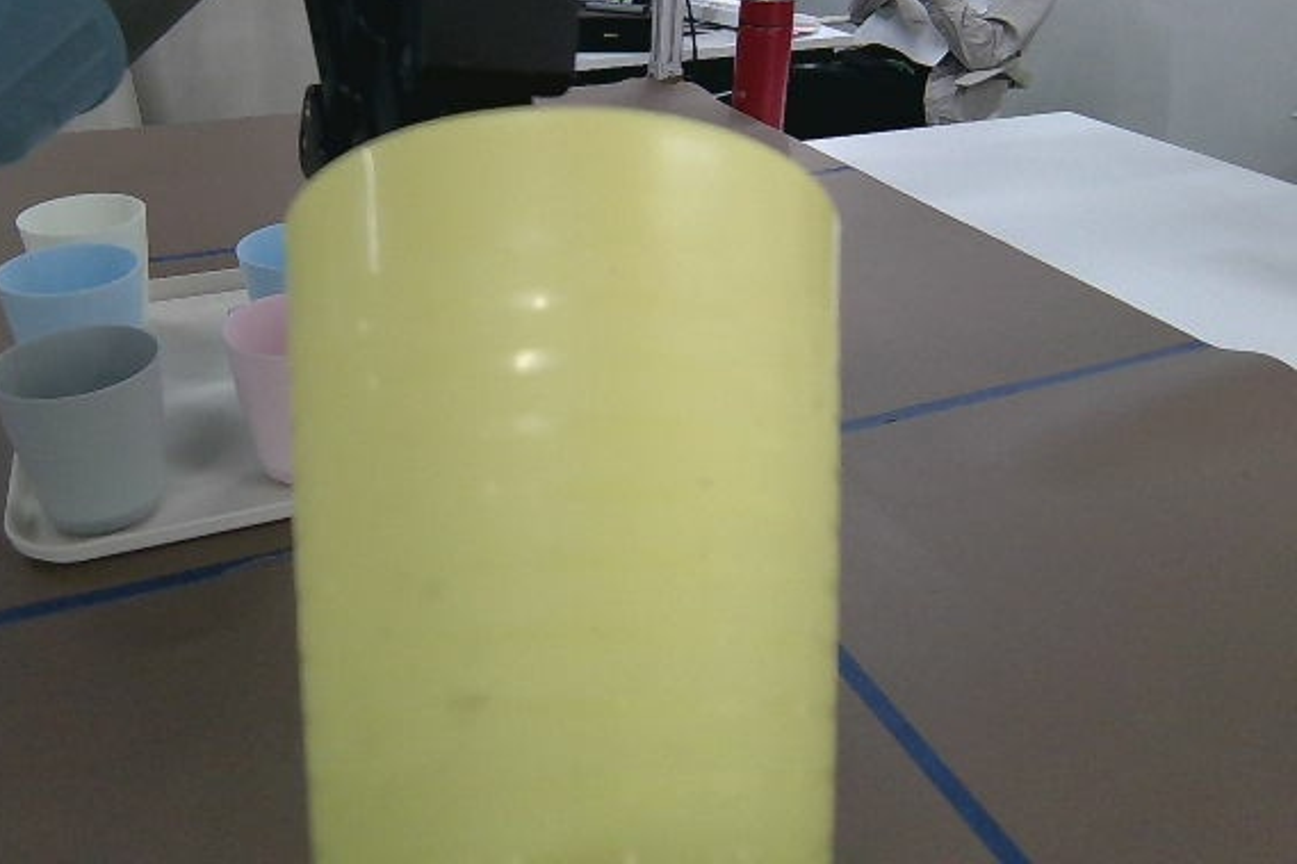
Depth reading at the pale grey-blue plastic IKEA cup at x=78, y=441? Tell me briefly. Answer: It's about 48.0 cm away.
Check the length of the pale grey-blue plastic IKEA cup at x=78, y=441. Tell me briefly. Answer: Looks like 10.1 cm.
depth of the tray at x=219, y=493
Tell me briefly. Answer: I'd estimate 54.4 cm.
